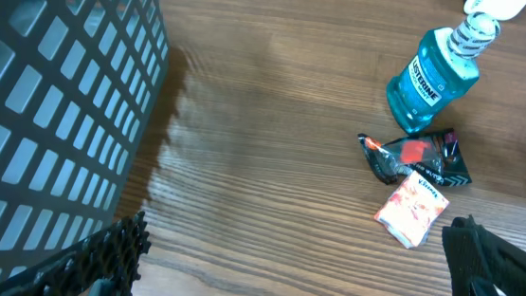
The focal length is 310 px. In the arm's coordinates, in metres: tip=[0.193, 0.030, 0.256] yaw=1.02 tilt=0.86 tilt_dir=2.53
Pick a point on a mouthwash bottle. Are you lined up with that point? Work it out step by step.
Mouthwash bottle: pixel (440, 74)
Going straight down, the gripper lands at: (276, 251)
Gap right in the picture ≈ 0.160 m
Gap up in the picture ≈ 0.169 m
Picture right, in the arm's axes = (cos(yaw), sin(yaw)) = (cos(1.02), sin(1.02)) = (0.523, 0.852)
Picture up, in the arm's axes = (-sin(yaw), cos(yaw)) = (-0.852, 0.523)
Move = gap right * picture right + gap up * picture up = 0.160 * (0.523, 0.852) + 0.169 * (-0.852, 0.523) = (-0.060, 0.225) m
New position = tip + move = (0.193, 0.030) + (-0.060, 0.225) = (0.133, 0.255) m
Length of the move = sqrt((-0.060)^2 + 0.225^2) = 0.233 m
Lined up (within 0.02 m)? 0.233 >= 0.02, so no
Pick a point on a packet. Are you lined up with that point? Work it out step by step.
Packet: pixel (417, 202)
Going straight down, the gripper lands at: (276, 251)
Gap right in the picture ≈ 0.157 m
Gap up in the picture ≈ 0.053 m
Picture right, in the arm's axes = (cos(yaw), sin(yaw)) = (cos(1.02), sin(1.02)) = (0.523, 0.852)
Picture up, in the arm's axes = (-sin(yaw), cos(yaw)) = (-0.852, 0.523)
Move = gap right * picture right + gap up * picture up = 0.157 * (0.523, 0.852) + 0.053 * (-0.852, 0.523) = (0.037, 0.161) m
New position = tip + move = (0.193, 0.030) + (0.037, 0.161) = (0.230, 0.191) m
Length of the move = sqrt(0.037^2 + 0.161^2) = 0.165 m
Lined up (within 0.02 m)? 0.165 >= 0.02, so no
